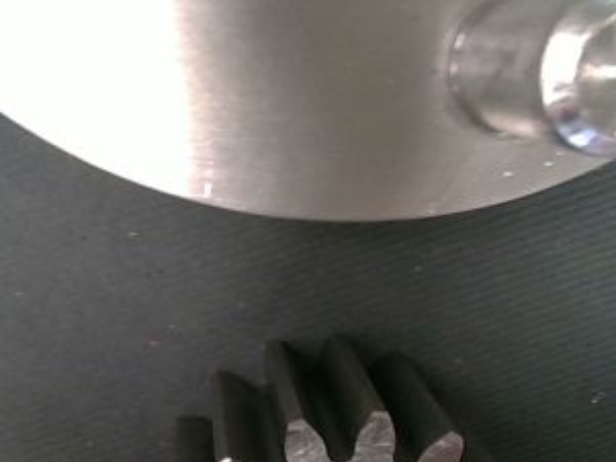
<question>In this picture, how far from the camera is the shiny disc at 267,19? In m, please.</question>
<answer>Looks like 0.089 m.</answer>
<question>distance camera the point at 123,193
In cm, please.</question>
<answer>About 9.7 cm from the camera.</answer>
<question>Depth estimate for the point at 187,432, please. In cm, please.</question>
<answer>Around 9.9 cm.</answer>
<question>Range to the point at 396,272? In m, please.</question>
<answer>I'd say 0.105 m.</answer>
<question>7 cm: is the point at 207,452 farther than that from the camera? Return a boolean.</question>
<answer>True</answer>
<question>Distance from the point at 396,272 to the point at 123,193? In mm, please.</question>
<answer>Somewhere around 36 mm.</answer>
